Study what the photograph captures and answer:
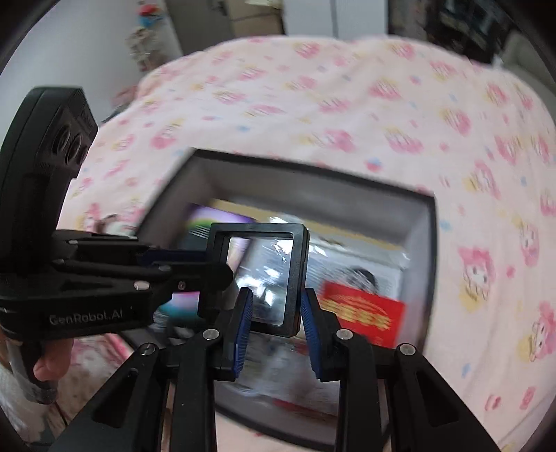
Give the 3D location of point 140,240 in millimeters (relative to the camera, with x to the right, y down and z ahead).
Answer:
(-156, 3, 214)

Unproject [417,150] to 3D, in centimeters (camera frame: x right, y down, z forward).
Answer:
(28.4, -17.4, 33.3)

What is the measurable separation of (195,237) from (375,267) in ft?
0.728

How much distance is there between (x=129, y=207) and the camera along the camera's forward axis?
373 mm

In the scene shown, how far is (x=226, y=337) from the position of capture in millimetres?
75

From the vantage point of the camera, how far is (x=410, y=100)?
0.388 m

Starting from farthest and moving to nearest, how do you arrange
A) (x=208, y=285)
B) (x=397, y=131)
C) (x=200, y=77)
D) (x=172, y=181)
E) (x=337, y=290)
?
(x=200, y=77)
(x=397, y=131)
(x=172, y=181)
(x=337, y=290)
(x=208, y=285)

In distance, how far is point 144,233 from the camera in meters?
0.219

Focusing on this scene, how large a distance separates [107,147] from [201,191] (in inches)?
21.73

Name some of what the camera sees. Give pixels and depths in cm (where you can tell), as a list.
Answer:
- red envelope (368,315): 19.0 cm
- white printed packet (351,257): 22.8 cm
- clear window (299,274)
- black open box (420,201): 18.4 cm
- pink cartoon-print blanket (348,104): 42.9 cm

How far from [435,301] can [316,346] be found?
8.66 inches

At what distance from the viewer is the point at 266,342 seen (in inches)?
7.44

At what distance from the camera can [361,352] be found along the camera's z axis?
65mm

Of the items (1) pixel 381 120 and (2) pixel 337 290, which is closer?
(2) pixel 337 290

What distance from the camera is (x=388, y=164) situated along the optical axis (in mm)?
325

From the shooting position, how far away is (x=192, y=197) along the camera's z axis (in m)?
0.285

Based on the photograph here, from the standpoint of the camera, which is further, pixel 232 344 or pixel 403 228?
pixel 403 228

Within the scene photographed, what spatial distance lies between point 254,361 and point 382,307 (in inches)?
5.41
